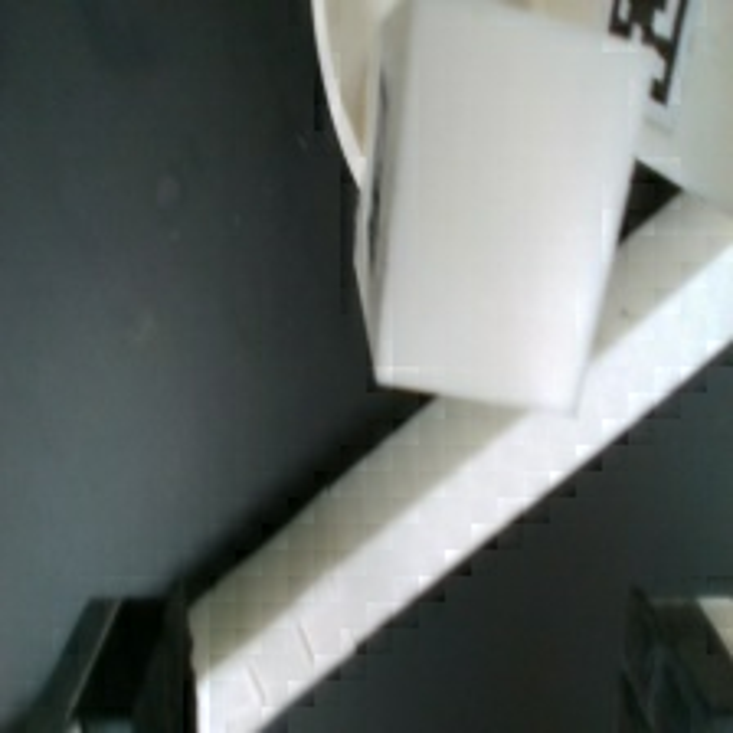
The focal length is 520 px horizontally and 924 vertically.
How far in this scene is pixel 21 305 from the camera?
178 millimetres

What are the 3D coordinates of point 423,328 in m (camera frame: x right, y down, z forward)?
(0.009, -0.003, 0.086)

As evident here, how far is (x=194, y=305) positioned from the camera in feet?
0.608

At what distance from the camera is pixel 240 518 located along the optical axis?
20.9 centimetres

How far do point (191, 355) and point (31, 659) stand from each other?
10.5 cm

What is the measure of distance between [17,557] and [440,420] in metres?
0.167

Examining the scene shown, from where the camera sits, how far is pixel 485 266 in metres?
0.085

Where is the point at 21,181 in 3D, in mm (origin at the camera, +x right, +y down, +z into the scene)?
(-114, -33, 168)

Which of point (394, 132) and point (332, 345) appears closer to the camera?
point (394, 132)

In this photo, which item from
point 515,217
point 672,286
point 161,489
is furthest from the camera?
point 161,489

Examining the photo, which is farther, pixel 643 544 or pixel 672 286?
pixel 643 544

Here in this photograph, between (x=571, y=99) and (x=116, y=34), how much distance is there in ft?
0.464

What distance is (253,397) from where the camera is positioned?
19.7cm

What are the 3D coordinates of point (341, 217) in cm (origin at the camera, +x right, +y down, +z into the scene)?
(-1.1, -2.9, 18.4)

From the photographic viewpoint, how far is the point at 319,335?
19.4cm

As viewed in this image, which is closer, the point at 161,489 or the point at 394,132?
the point at 394,132

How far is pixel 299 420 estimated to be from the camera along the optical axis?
201mm

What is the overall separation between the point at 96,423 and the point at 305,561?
82mm

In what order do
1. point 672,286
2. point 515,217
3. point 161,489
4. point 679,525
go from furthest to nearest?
point 679,525, point 161,489, point 672,286, point 515,217

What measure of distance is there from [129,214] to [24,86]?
36mm

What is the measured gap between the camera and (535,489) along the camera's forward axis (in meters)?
0.183

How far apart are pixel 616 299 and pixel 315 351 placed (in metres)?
0.109

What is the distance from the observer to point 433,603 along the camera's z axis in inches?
9.06
